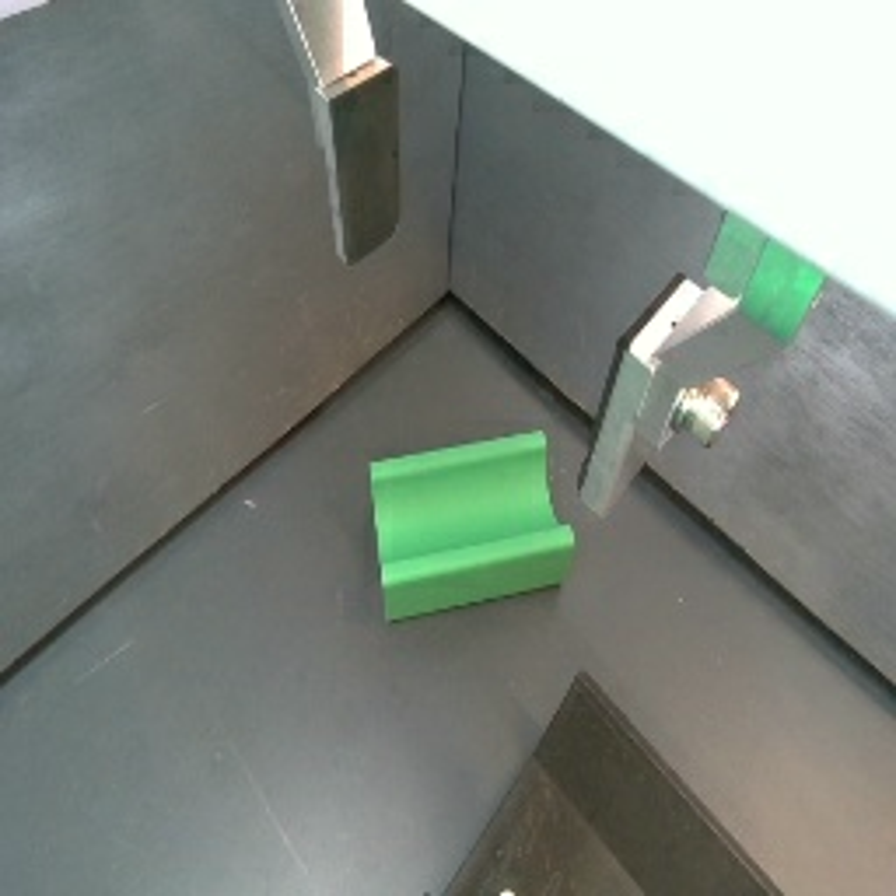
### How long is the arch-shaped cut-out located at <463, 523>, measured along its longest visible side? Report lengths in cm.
Roughly 9.8 cm at its longest.

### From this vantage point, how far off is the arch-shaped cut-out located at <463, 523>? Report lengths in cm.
Estimated at 30.5 cm.

